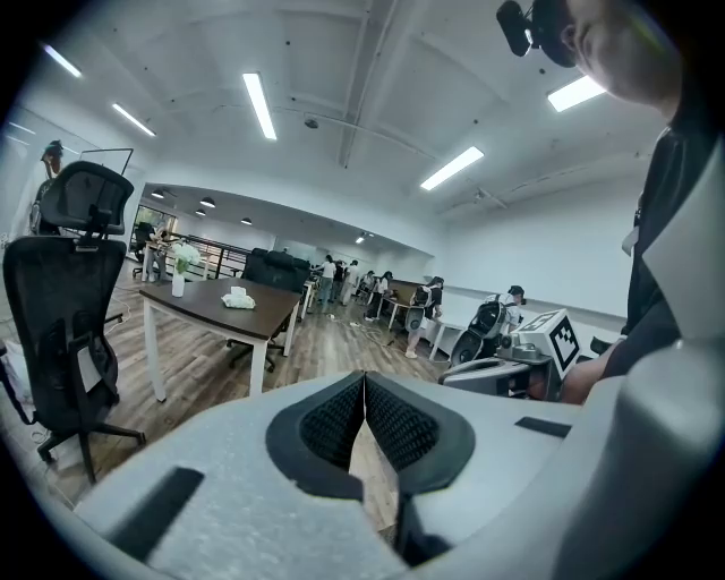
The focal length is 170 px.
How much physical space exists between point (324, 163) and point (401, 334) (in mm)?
4360

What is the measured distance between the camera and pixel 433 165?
257.5cm

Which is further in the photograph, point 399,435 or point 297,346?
point 297,346

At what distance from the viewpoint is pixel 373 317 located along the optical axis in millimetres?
4846

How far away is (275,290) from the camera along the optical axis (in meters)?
1.64

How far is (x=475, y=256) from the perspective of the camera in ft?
9.59

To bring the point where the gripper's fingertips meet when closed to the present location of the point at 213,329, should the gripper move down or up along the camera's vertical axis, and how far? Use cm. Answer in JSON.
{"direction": "down", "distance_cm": 14.0}

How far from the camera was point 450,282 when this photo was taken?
11.314ft

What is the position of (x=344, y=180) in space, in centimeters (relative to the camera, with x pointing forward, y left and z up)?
(338.9, 35.4, 233.3)

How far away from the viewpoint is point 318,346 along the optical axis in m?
2.37

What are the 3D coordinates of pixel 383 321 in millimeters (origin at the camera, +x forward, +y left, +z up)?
(4942, -656, -1010)

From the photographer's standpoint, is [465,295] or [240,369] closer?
[240,369]

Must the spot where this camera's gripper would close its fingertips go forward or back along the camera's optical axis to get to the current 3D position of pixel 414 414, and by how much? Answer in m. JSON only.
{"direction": "back", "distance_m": 0.052}

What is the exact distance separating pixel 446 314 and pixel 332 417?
383.7cm

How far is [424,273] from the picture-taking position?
168.54 inches

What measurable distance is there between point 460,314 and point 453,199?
7.903ft

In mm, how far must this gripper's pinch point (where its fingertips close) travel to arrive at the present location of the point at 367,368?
2250

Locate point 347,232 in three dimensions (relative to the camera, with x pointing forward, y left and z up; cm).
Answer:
(519.1, 43.5, 169.5)

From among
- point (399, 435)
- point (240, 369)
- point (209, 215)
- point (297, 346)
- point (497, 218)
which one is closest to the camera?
point (399, 435)

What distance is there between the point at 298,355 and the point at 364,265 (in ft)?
12.66

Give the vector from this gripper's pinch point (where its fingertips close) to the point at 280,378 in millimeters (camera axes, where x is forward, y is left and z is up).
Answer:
(1317, 777, -826)

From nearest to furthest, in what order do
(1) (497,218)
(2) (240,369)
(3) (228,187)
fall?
(2) (240,369)
(1) (497,218)
(3) (228,187)

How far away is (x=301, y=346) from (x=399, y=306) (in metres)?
3.11

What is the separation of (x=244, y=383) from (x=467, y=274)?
12.321 feet

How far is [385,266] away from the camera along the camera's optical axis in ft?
17.88

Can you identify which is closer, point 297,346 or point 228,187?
point 297,346

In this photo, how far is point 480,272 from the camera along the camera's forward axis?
9.009 ft
